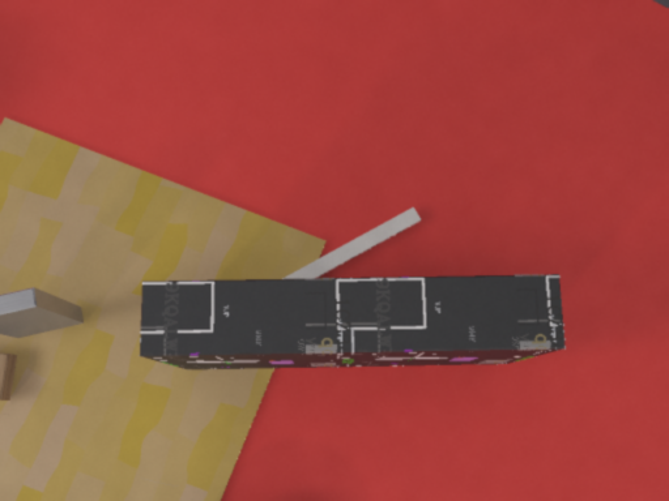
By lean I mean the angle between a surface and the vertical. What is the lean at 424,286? 90 degrees
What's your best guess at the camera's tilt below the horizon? 78 degrees
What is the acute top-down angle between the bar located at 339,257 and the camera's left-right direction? 29 degrees
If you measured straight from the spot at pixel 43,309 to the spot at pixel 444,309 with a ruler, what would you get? 20.0 centimetres
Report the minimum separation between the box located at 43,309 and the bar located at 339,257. 11.3 centimetres
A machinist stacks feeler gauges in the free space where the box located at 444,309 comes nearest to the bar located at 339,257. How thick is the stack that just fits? 0.9 centimetres
